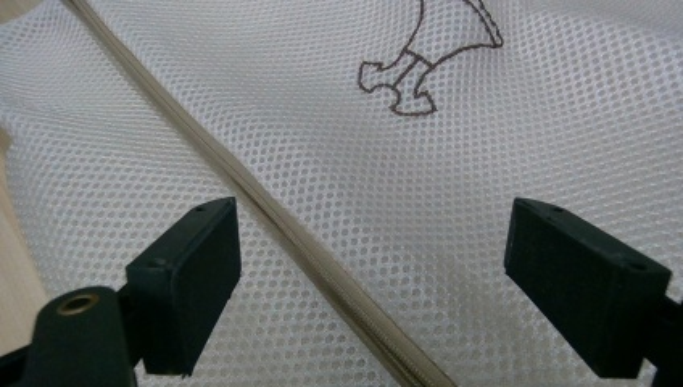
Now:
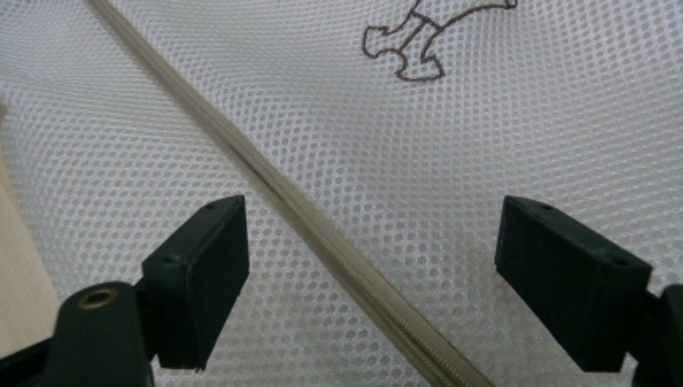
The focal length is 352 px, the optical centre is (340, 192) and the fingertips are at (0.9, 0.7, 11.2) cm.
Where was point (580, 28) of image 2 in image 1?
[561, 68]
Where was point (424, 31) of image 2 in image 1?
[416, 68]
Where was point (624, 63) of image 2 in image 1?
[601, 102]
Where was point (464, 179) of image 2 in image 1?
[456, 212]
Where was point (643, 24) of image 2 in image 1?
[618, 67]
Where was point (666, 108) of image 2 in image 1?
[639, 147]
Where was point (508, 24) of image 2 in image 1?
[495, 63]
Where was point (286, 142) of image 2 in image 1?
[286, 175]
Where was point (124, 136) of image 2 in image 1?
[129, 168]
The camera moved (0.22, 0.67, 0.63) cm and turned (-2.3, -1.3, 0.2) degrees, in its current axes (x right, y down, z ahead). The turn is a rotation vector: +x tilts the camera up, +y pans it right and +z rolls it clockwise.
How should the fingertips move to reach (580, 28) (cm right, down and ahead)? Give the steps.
Match in image 1: (561, 68)
Lens distortion: small
With the camera's turn undone = (561, 68) rotated by (2.3, 1.3, -0.2) degrees = (575, 49)
Disparity in y = 49 - 28 = 21 px
Pixels from centre = 49 - 192 = -143 px
Depth = (focal length * move down - pixels from centre * move ahead) / disparity = (352 * 0.67 - (-143) * 0.63) / 21 = (235.84 - (-90.09)) / 21 = 325.93 / 21 = 15.5 cm
Right of the camera ≈ 10.7 cm
Down from the camera ≈ -7.4 cm
From the fingertips = (right, down, depth) - fingertips = (10.7, -7.4, 15.5) - (0.9, 0.7, 11.2) = (9.8, -8.1, 4.3) cm
If I closed now, would that point be between the fingertips? no
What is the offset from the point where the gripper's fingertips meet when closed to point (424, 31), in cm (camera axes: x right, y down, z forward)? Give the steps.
Match in image 1: (416, 68)
Lens distortion: small
With the camera's turn undone = (416, 68) rotated by (2.3, 1.3, -0.2) degrees = (425, 51)
Disparity in y = 51 - 31 = 20 px
Pixels from centre = 51 - 192 = -141 px
Depth = (focal length * move down - pixels from centre * move ahead) / disparity = (352 * 0.67 - (-141) * 0.63) / 20 = (235.84 - (-88.83)) / 20 = 324.67 / 20 = 16.2 cm
Right of the camera = (x - centre x) * depth / focal length = (424 - 340) * 16.2 / 352 = 3.9 cm
Down from the camera = (y - centre y) * depth / focal length = (31 - 192) * 16.2 / 352 = -7.4 cm
From the fingertips = (right, down, depth) - fingertips = (3.9, -7.4, 16.2) - (0.9, 0.7, 11.2) = (3.0, -8.1, 5.0) cm
If I closed now, would that point be between the fingertips? no
